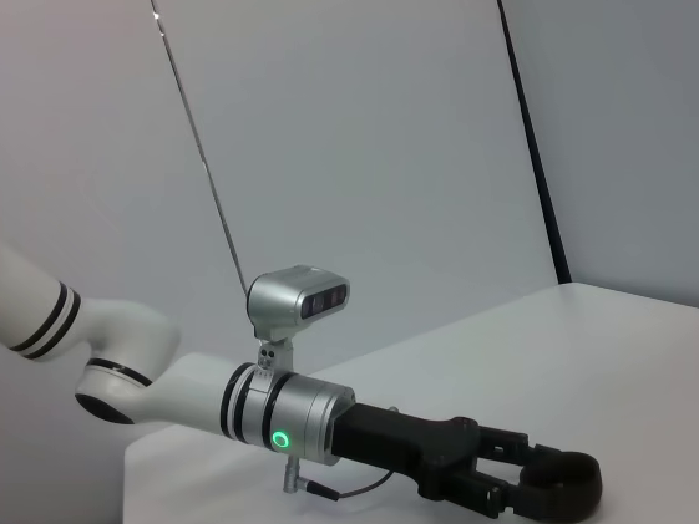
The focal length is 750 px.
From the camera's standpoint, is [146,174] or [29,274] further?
[146,174]

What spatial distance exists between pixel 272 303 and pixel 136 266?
34.0cm

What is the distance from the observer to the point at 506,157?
37.24 inches

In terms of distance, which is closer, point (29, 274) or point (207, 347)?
point (29, 274)

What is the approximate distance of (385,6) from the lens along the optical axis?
86.7cm

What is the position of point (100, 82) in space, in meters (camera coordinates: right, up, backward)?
(-0.255, 0.184, -0.785)

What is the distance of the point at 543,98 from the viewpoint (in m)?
0.912

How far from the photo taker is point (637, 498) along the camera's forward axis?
1.581 ft

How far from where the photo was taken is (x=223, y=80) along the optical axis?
2.700 ft

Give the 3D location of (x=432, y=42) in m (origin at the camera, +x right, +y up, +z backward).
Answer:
(0.099, 0.260, -0.893)

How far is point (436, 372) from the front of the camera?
0.799m

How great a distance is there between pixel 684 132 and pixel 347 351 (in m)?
0.446

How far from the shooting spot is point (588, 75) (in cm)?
82.4

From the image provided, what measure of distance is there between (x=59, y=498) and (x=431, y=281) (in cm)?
48.5

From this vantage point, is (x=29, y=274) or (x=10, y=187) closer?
(x=29, y=274)

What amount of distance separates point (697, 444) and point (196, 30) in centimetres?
61.8

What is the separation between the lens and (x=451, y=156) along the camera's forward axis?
3.025 feet
